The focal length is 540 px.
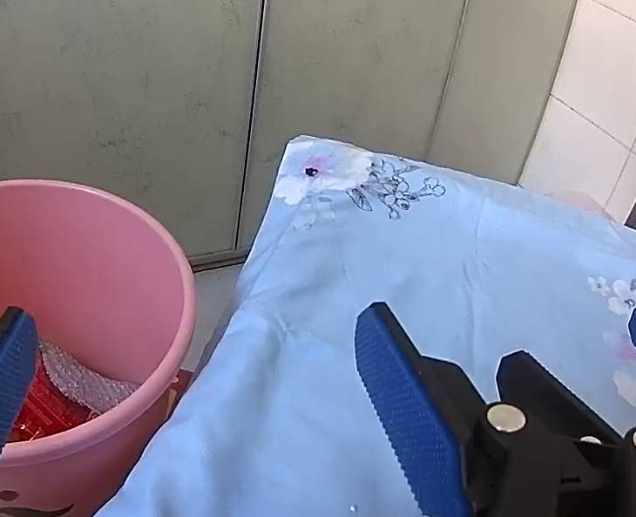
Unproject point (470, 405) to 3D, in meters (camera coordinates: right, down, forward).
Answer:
(0.028, 0.027, 0.094)

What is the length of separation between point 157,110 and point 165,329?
17.94 inches

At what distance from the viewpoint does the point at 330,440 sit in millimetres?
264

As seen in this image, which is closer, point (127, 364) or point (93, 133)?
point (127, 364)

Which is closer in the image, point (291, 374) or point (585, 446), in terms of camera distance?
point (585, 446)

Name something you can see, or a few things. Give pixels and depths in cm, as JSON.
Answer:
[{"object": "cloth-covered desk", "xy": [298, 425], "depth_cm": 26.5}, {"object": "pink bucket", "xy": [63, 227], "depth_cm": 36.5}, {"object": "cabinet doors", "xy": [107, 37], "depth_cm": 59.6}, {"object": "red packet", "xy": [46, 411], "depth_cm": 37.5}]

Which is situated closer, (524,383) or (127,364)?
(524,383)

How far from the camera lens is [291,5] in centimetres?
69.6

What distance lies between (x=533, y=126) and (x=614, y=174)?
0.239 meters

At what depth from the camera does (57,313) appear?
0.410m

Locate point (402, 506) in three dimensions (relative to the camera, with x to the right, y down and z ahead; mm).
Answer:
(46, 121, 242)

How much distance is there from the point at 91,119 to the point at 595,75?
1.029 m

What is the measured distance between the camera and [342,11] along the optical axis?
745 millimetres

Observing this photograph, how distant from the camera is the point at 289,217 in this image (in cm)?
39.6

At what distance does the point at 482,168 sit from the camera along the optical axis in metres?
1.195

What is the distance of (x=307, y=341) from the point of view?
1.002 feet

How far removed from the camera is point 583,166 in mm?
1134

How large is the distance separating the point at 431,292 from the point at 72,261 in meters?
0.264
